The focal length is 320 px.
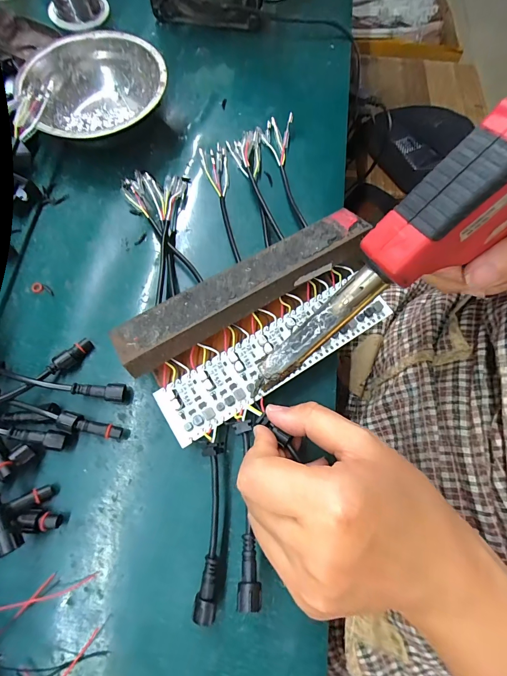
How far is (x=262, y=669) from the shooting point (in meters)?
0.185

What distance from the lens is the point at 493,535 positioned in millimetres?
202

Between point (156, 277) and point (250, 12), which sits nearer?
point (156, 277)

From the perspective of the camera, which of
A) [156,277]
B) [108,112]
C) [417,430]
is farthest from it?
[108,112]

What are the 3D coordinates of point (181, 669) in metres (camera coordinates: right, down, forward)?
(-0.041, 0.189, 0.185)

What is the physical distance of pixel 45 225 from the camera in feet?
0.911

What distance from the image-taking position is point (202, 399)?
0.215 metres

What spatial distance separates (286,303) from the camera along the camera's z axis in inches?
9.22

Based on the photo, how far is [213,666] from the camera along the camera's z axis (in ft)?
0.607

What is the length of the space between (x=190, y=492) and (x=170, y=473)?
1.8cm

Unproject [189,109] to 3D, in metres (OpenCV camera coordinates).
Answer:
(-0.065, -0.233, 0.330)

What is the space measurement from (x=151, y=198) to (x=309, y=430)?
23.3cm

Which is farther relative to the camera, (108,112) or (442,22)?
(442,22)

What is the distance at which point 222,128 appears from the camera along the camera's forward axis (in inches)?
12.51

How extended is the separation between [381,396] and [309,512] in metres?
0.159

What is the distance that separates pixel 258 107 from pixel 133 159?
13.8 cm

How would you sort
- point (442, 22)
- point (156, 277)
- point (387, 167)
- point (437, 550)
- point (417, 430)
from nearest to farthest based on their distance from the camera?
point (437, 550) < point (417, 430) < point (156, 277) < point (387, 167) < point (442, 22)

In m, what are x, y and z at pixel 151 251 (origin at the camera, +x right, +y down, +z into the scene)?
(-0.085, -0.072, 0.271)

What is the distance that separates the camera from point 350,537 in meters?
0.134

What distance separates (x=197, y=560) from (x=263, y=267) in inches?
7.52

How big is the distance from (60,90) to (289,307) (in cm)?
30.9

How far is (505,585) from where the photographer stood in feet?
0.495

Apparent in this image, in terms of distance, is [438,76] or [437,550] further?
[438,76]
